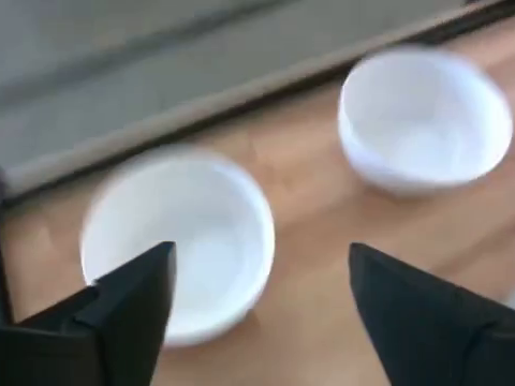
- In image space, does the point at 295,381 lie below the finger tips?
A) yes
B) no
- A) yes
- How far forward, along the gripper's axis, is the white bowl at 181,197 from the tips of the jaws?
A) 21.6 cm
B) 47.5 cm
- A) 21.6 cm
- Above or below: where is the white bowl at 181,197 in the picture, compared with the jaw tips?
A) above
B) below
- A) above
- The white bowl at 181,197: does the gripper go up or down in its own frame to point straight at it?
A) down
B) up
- A) down
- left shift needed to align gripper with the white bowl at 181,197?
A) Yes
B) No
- A) Yes
